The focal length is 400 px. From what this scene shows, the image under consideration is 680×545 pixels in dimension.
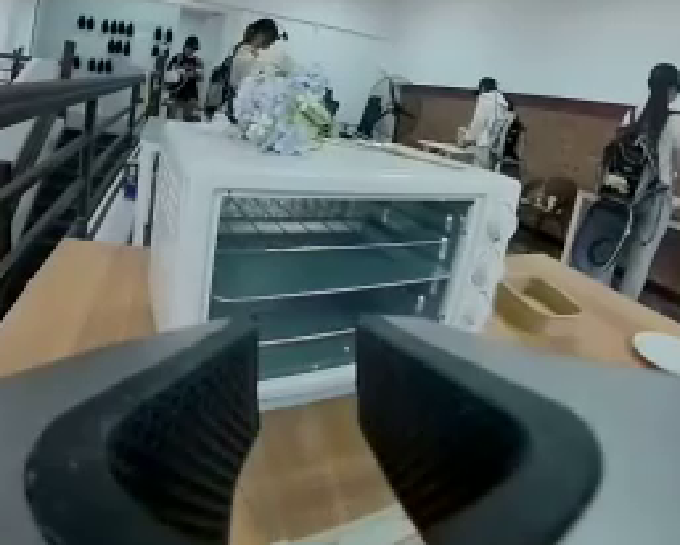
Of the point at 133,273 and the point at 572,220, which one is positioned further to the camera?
the point at 572,220

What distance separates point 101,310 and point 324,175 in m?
0.437

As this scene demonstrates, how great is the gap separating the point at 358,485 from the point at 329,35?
21.388 ft

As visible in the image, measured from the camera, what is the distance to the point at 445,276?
529mm

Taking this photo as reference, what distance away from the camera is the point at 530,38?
11.948 feet

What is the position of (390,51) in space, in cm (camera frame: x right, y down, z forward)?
(93.1, -366.3, 602.5)

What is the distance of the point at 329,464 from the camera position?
0.444 metres

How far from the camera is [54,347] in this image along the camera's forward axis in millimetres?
475

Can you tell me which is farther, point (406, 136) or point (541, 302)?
point (406, 136)

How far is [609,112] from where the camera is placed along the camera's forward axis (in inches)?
121.49

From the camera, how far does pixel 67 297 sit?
574 mm

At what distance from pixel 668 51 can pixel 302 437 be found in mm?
3841

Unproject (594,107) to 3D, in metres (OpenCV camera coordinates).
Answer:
(2.427, -1.358, 3.211)

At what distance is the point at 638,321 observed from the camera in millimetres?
811

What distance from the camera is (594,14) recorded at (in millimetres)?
2912

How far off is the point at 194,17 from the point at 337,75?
2653mm
